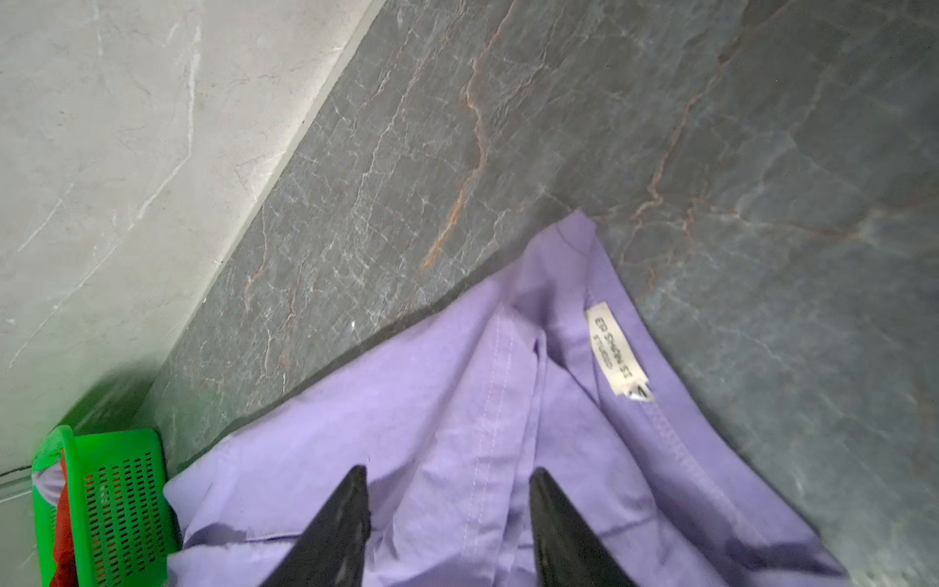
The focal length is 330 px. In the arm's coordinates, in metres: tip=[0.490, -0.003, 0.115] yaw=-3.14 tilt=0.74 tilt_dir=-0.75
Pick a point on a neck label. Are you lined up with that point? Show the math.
Neck label: at (617, 349)
Going straight down, the gripper lands at: (547, 394)
Error right in the image: about 0.034 m
Error up in the image: about 0.026 m
Image right, in the arm's axes = (cos(yaw), sin(yaw)) = (cos(-3.14), sin(-3.14)) = (-1.000, -0.002)
Image up, in the arm's axes = (-sin(yaw), cos(yaw)) = (0.002, -1.000)
Move = error right * image right + error up * image up = 0.034 * (-1.000, -0.002) + 0.026 * (0.002, -1.000) = (-0.034, -0.026) m
Goal = tip + move = (0.490, -0.003) + (-0.034, -0.026) = (0.456, -0.029) m
Length of the move = sqrt((-0.034)^2 + (-0.026)^2) = 0.043 m
Lined up (within 0.02 m)? 0.043 >= 0.02, so no
